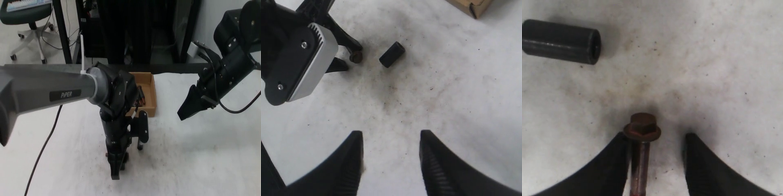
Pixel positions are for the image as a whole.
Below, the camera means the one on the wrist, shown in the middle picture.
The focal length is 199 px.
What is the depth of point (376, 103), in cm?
28.6
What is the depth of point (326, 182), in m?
0.066
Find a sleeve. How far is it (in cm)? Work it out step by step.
Location: (392, 54)
Edge pixels: (382, 64), (401, 45)
Size in pixels = √((401 − 382)² + (64 − 45)²) = 27 px
True size ≈ 3.6 cm
Distance from the camera = focal length × true size ÷ size in pixels = 199 × 3.6 ÷ 27 = 26.5 cm
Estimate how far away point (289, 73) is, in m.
0.155
